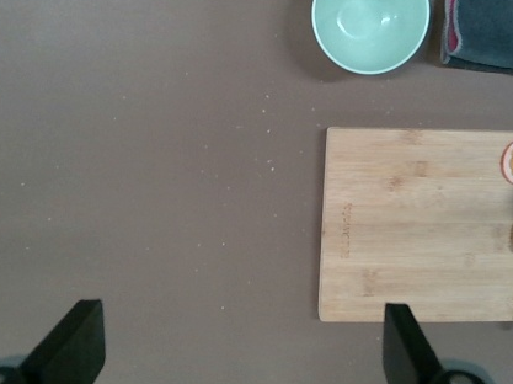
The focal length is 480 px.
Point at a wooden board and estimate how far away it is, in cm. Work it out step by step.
Pixel: (449, 219)
Endpoints: (459, 321), (463, 131)
Size in pixels = sqrt((463 - 459)^2 + (321 - 131)^2) = 190 px
Actual size: about 23.8 cm
Depth = focal length * actual size / size in pixels = 480 * 23.8 / 190 = 60.1 cm
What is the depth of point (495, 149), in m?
0.551
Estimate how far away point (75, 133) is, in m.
0.541
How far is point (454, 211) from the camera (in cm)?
56.3
